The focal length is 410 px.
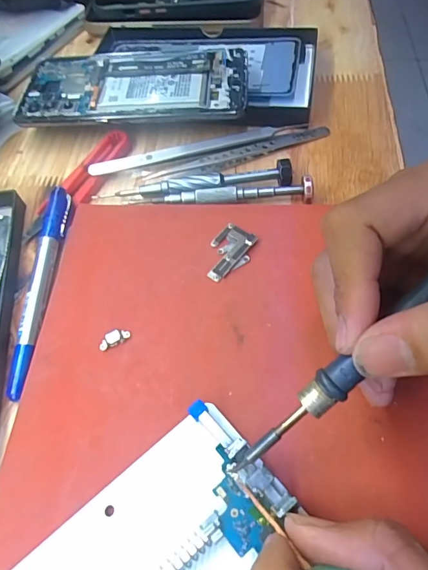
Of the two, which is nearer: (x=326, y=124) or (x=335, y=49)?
(x=326, y=124)

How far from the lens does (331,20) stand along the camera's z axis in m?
0.351

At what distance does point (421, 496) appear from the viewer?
16.7 centimetres

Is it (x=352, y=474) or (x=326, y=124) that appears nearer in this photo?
(x=352, y=474)

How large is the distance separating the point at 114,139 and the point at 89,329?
0.146 m

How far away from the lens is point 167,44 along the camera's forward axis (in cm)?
34.2

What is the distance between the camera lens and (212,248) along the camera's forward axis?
23.7cm

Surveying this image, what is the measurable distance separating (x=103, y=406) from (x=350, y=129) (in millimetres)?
242

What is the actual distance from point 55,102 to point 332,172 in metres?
0.198

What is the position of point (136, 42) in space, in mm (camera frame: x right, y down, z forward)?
(-67, -207, 347)

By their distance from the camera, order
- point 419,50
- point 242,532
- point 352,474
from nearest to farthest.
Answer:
point 242,532
point 352,474
point 419,50

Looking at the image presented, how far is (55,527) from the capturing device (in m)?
0.168

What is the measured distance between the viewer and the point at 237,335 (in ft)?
0.684

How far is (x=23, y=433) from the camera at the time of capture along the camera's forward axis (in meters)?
0.190

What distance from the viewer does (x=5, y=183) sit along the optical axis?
0.929 feet

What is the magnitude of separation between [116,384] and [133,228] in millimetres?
98

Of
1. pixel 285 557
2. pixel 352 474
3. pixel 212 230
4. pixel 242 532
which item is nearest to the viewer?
pixel 285 557

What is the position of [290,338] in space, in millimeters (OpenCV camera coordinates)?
(38, 27, 206)

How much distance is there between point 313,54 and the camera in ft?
1.081

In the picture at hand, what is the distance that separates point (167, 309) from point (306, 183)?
0.112 metres

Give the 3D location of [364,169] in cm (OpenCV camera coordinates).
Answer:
(9.9, -7.6, 26.8)

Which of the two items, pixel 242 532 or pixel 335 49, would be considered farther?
pixel 335 49

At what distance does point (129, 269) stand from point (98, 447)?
9.5cm
